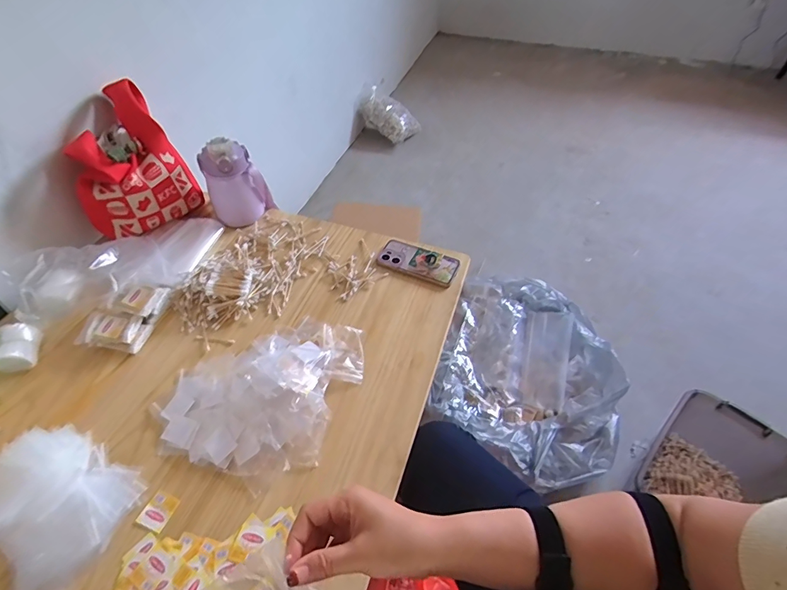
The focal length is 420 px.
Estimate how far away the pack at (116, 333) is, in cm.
72.3
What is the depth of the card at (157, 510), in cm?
55.8
